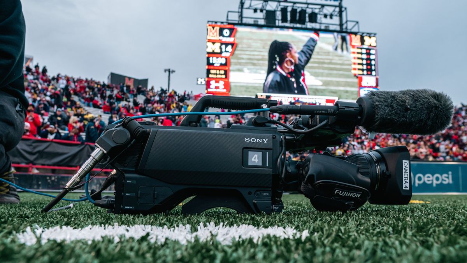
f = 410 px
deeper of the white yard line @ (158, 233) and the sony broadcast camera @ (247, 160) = sony broadcast camera
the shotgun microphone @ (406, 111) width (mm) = 87
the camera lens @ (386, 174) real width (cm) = 10.4
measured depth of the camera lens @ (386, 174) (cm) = 83.0
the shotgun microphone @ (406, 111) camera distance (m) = 0.803
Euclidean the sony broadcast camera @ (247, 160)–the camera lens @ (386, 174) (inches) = 11.3
